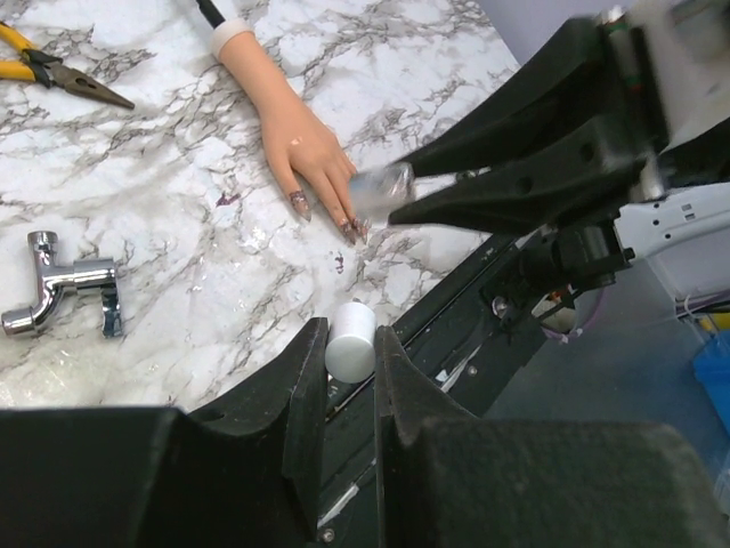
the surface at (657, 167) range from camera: 6.7 inches
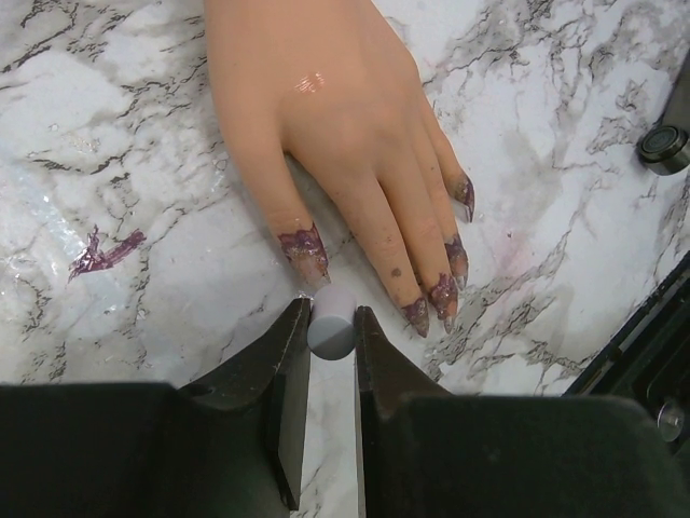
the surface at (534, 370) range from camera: 9.7 inches
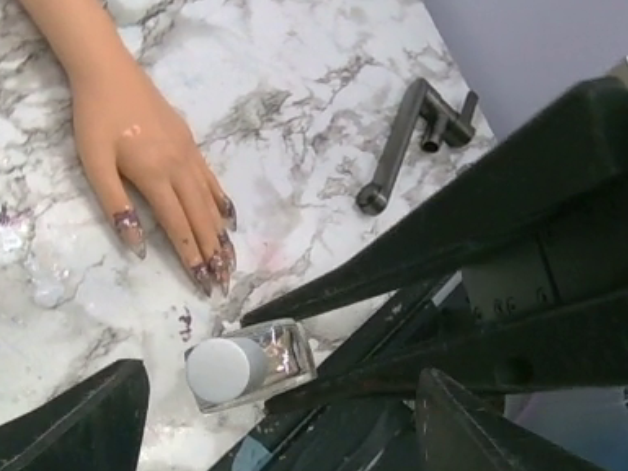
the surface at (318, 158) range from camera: 23.4 inches
